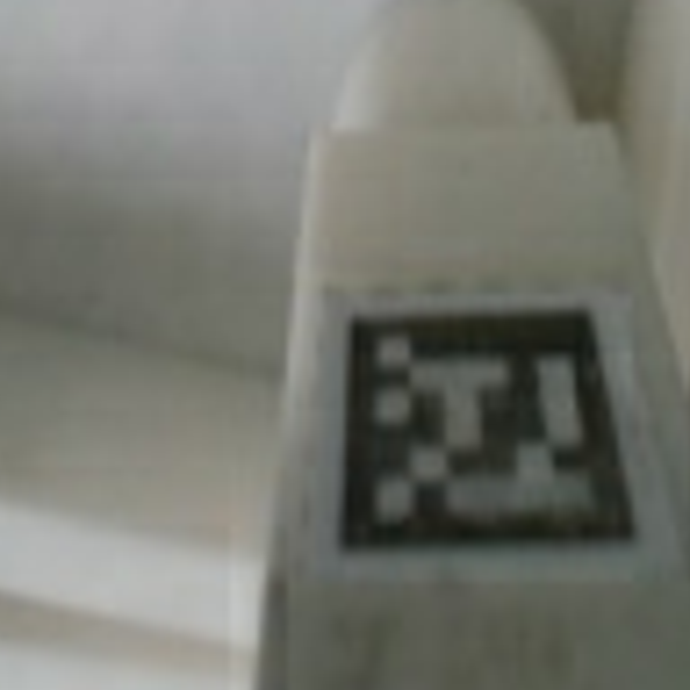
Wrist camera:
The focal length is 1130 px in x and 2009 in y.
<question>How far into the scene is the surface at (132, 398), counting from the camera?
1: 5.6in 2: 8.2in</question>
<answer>1: 5.6in</answer>
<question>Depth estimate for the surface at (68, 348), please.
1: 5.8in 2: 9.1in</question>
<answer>1: 5.8in</answer>
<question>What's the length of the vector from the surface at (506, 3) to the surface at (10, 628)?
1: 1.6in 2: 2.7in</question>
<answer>2: 2.7in</answer>
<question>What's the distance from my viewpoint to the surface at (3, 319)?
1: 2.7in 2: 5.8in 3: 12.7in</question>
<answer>2: 5.8in</answer>
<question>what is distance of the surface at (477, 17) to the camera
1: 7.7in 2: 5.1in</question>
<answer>2: 5.1in</answer>
